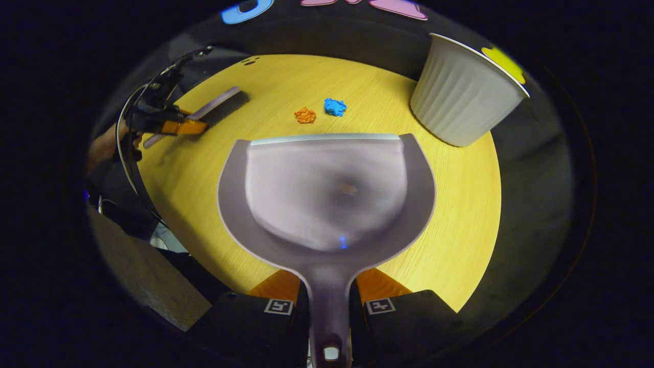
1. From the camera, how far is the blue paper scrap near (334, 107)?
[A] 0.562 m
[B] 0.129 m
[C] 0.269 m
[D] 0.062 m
C
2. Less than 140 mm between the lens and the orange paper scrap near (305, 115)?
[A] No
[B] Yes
A
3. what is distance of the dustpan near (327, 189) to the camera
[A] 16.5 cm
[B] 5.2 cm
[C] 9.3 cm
A
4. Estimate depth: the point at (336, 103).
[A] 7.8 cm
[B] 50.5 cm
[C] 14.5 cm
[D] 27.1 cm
D
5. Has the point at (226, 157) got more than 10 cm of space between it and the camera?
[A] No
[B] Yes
B
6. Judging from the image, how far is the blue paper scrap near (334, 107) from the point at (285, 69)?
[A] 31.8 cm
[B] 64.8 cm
A
